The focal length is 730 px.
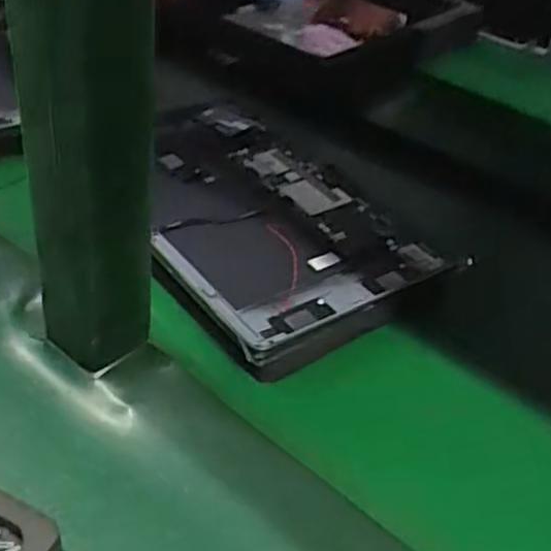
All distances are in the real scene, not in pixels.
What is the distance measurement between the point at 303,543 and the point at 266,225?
228 millimetres

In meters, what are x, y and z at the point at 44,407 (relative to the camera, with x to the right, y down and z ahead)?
(-0.120, 0.068, 0.372)

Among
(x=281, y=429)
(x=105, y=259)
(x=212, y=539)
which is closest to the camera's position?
(x=212, y=539)

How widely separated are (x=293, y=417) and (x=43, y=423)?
5.23 inches

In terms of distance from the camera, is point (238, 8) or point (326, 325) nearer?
point (326, 325)

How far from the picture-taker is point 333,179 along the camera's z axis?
0.546 metres

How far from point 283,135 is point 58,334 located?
27.8cm

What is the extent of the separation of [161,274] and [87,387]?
88 millimetres

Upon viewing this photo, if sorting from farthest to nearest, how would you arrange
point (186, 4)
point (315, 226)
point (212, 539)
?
point (186, 4) → point (315, 226) → point (212, 539)

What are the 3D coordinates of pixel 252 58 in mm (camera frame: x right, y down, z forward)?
(-22, -207, 707)

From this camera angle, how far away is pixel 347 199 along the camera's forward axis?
0.529 m

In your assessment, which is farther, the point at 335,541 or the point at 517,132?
the point at 517,132

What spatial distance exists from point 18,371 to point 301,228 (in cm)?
20.8

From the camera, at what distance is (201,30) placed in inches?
26.30

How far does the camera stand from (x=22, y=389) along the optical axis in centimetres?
37.9

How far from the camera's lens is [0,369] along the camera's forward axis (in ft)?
1.278

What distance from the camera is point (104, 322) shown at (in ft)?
1.254

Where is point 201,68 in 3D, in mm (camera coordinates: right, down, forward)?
(-72, -200, 717)

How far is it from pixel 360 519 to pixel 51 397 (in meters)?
0.170

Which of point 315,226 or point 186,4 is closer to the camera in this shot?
point 315,226

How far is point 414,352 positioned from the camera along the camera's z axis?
46.0cm

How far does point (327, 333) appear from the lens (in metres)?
0.423

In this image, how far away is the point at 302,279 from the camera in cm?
45.5
